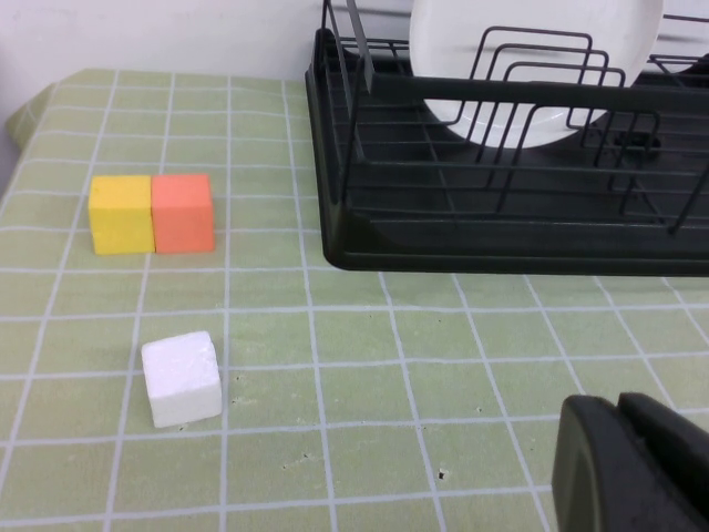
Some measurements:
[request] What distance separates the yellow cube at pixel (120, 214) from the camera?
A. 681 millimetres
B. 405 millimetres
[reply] B. 405 millimetres
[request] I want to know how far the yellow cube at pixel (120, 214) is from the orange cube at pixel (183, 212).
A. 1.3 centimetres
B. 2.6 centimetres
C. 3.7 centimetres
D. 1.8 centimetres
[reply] C. 3.7 centimetres
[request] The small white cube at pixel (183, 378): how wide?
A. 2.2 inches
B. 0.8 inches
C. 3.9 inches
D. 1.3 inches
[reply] D. 1.3 inches
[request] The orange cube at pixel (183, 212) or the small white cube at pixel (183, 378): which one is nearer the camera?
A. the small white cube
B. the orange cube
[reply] A. the small white cube
